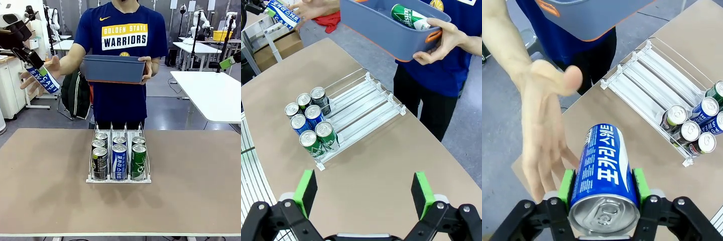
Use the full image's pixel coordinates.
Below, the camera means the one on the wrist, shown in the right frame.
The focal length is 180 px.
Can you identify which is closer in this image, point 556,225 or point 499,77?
point 556,225

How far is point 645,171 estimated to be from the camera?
0.51 metres

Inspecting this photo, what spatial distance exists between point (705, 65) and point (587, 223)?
2.183 ft

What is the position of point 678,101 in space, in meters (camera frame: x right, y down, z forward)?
(0.246, -0.061, 0.547)

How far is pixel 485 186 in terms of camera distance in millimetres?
1459

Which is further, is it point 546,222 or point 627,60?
point 627,60

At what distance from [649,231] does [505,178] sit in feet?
5.73

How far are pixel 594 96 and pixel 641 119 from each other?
0.554ft

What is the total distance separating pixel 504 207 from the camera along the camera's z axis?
139.7 centimetres

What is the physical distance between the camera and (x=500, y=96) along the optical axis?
1.69 metres

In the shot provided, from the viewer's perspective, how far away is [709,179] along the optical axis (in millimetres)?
479

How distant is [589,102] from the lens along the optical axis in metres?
0.59

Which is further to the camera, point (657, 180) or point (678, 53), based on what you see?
point (678, 53)

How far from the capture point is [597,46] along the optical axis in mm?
726

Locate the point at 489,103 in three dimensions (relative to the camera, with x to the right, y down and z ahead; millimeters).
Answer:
(-1227, -184, 1686)

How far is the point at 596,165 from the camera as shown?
0.13 m

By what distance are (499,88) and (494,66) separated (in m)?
0.36
